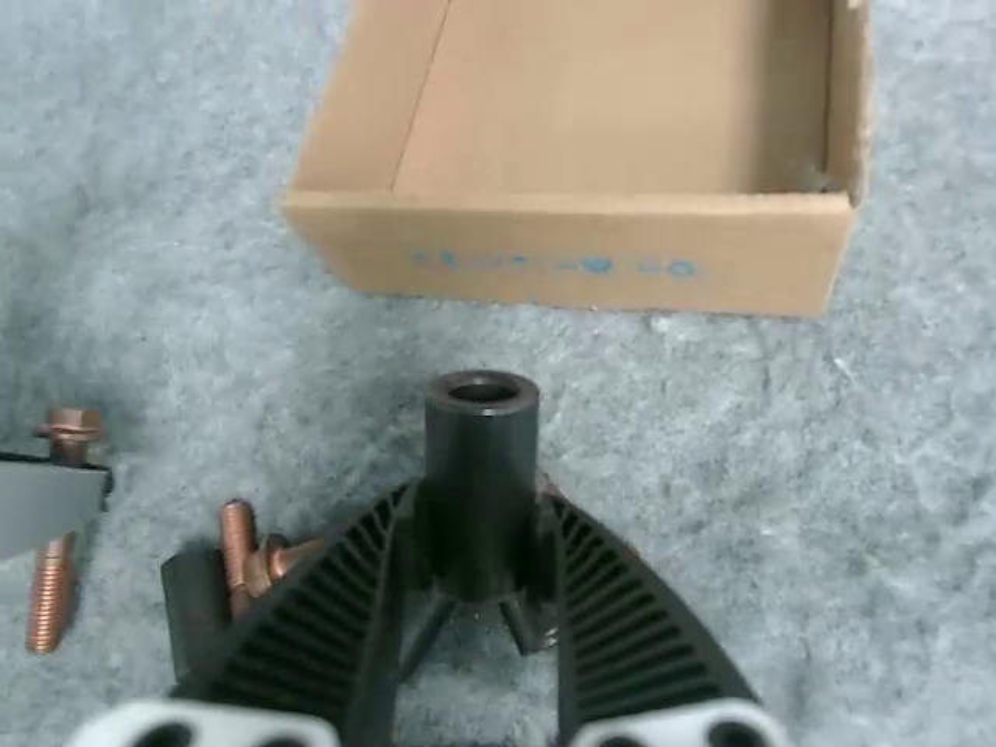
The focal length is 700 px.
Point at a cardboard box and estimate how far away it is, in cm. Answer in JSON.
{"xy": [620, 154], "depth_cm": 23.8}
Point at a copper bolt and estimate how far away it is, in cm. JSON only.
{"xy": [70, 428], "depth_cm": 20.7}
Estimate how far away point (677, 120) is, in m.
0.237
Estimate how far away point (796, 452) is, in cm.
18.5
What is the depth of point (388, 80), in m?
0.248
